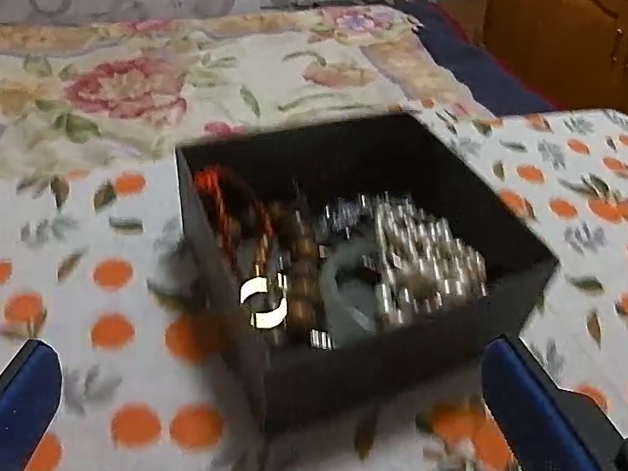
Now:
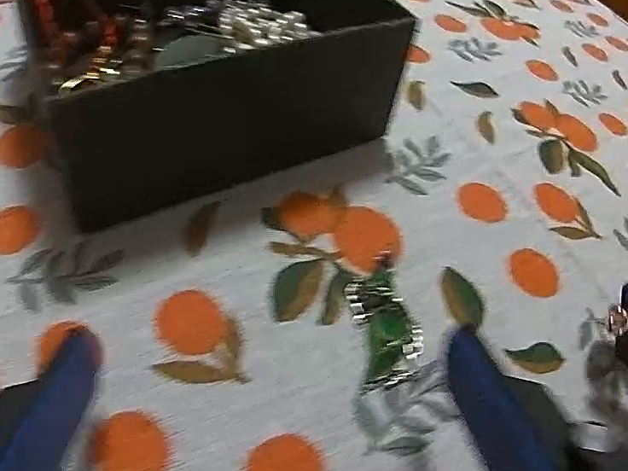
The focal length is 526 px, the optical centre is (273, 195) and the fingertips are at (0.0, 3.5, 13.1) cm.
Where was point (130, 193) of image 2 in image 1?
[312, 412]
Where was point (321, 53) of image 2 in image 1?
[484, 306]
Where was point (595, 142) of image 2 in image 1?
out of view
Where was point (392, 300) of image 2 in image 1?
out of view
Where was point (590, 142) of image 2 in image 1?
out of view
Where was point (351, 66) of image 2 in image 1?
[502, 309]
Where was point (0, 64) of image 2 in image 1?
[156, 240]
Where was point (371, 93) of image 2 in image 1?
[512, 321]
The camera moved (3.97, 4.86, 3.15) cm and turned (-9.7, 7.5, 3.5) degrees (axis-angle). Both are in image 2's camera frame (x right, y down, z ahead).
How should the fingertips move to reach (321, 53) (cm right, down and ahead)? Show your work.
In image 1: (484, 306)
Lens distortion: too large to triangulate
Depth ≈ 16.0 cm
Right of the camera = (x − centre x) × depth / focal length = (321 − 273) × 16.0 / 526 = 1.5 cm
Down from the camera = (y − centre y) × depth / focal length = (53 − 195) × 16.0 / 526 = -4.3 cm
From the fingertips = (right, down, depth) − fingertips = (1.5, -4.3, 16.0) − (0.0, 3.5, 13.1) = (1.5, -7.8, 2.9) cm
Between the fingers? no
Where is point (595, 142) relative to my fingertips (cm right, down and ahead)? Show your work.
In image 1: out of view, so can't triangulate
Depth ≈ 22.8 cm
Right of the camera ≈ 16.2 cm
Down from the camera ≈ -2.6 cm
From the fingertips = (right, down, depth) − fingertips = (16.2, -2.6, 22.8) − (0.0, 3.5, 13.1) = (16.2, -6.1, 9.7) cm
Between the fingers? no
